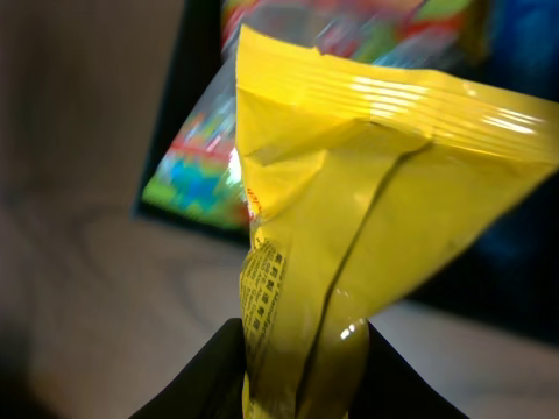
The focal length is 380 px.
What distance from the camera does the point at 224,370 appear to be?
74 mm

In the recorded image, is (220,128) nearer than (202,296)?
Yes

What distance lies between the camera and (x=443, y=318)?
204 mm

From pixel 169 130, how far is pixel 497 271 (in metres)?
0.187

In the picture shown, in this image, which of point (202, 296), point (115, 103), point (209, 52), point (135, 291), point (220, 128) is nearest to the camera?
point (220, 128)

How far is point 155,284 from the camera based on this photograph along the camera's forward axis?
0.286m

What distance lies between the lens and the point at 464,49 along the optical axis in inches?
5.85

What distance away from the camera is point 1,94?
382mm

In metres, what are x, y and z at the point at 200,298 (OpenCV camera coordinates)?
(-0.055, 0.063, 0.269)

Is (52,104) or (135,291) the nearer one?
(135,291)

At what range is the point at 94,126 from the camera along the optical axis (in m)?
0.326

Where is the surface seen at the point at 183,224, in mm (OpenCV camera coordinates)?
(-47, 7, 187)

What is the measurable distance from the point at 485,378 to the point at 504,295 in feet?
0.149

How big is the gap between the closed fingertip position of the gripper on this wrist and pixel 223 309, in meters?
0.175

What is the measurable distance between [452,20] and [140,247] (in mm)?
253

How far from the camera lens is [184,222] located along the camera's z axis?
0.614 feet

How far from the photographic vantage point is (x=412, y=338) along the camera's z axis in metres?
0.209

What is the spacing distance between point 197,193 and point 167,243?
115 millimetres

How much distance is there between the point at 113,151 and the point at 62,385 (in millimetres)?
199

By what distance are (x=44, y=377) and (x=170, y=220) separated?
0.243 meters

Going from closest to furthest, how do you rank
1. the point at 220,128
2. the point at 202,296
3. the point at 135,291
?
1. the point at 220,128
2. the point at 202,296
3. the point at 135,291

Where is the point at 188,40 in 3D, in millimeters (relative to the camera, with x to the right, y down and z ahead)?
(-48, -88, 198)

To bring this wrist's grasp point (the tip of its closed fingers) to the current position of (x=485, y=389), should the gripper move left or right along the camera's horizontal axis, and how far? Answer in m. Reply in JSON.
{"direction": "right", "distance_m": 0.105}

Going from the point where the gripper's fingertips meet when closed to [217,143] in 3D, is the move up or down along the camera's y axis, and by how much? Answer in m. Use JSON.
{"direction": "up", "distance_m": 0.065}

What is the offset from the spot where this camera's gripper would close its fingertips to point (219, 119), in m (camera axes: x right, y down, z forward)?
(-0.030, -0.076, 0.079)

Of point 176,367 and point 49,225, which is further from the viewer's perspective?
point 49,225

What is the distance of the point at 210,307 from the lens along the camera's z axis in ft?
0.871
